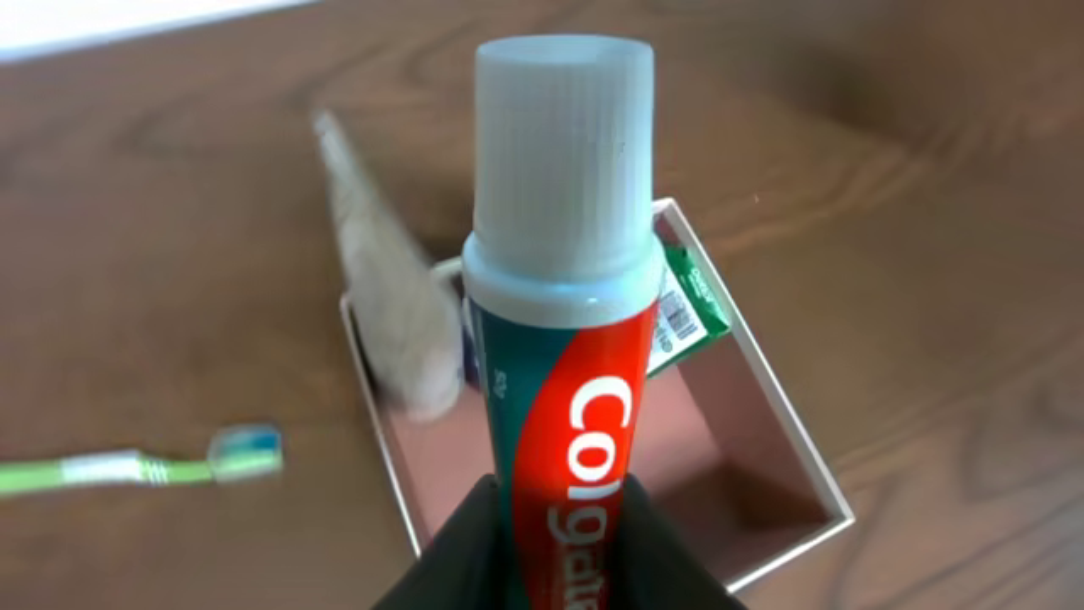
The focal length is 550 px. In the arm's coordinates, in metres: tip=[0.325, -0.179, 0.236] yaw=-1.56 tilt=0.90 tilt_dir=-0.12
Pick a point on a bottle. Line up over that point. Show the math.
Bottle: pixel (563, 251)
Where the gripper would land: (540, 501)
Gap right in the image ~ -0.006 m, ignoring height (the point only appears right of the landing spot because of the viewpoint)
Gap up in the image ~ 0.020 m
Image right, in the arm's axes = (cos(yaw), sin(yaw)) = (cos(-1.56), sin(-1.56)) = (0.011, -1.000)
Image up, in the arm's axes = (-sin(yaw), cos(yaw)) = (1.000, 0.011)
Move = gap right * image right + gap up * image up = -0.006 * (0.011, -1.000) + 0.020 * (1.000, 0.011) = (0.020, 0.006) m
Goal = tip + move = (0.325, -0.179) + (0.020, 0.006) = (0.345, -0.173) m
Length of the move = sqrt(0.020**2 + 0.006**2) = 0.021 m
Lined up to begin with (within 0.02 m)? 0.021 >= 0.02, so no
